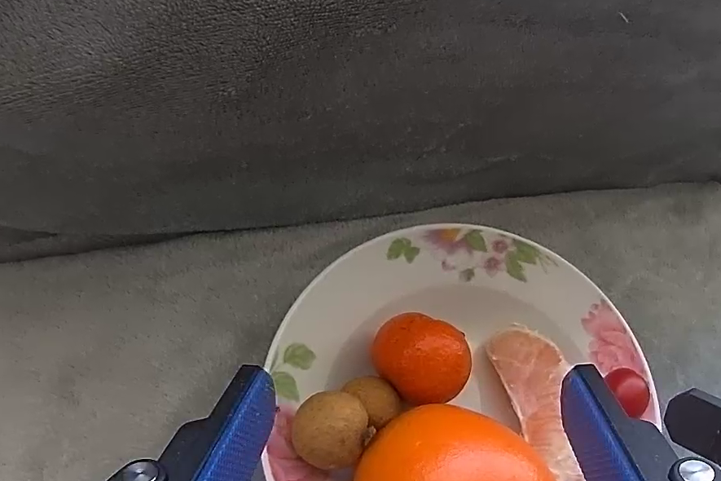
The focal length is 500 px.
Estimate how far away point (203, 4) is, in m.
0.112
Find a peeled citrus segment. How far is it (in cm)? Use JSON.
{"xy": [530, 385], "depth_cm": 21.0}
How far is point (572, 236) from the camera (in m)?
0.296
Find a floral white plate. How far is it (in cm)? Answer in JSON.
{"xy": [469, 262], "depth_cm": 23.5}
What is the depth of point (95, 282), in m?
0.197
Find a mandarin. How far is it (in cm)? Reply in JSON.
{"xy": [422, 358], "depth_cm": 18.5}
